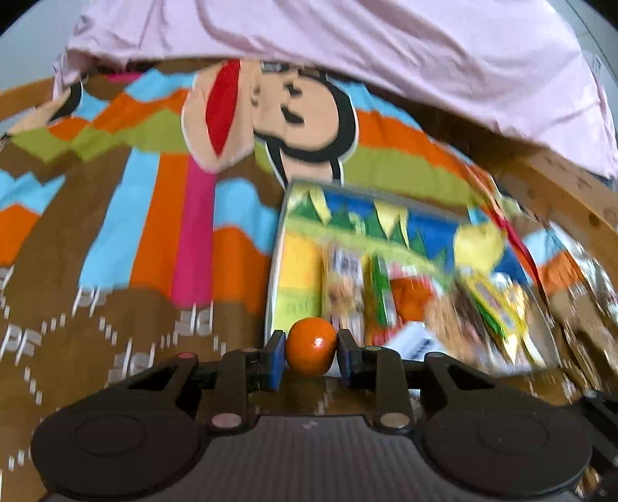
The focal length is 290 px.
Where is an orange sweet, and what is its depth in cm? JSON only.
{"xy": [312, 337], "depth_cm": 13.8}
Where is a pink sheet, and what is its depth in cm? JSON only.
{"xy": [505, 65], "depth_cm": 41.1}
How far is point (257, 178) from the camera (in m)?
0.32
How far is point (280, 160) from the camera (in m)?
0.38
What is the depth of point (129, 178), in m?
0.27
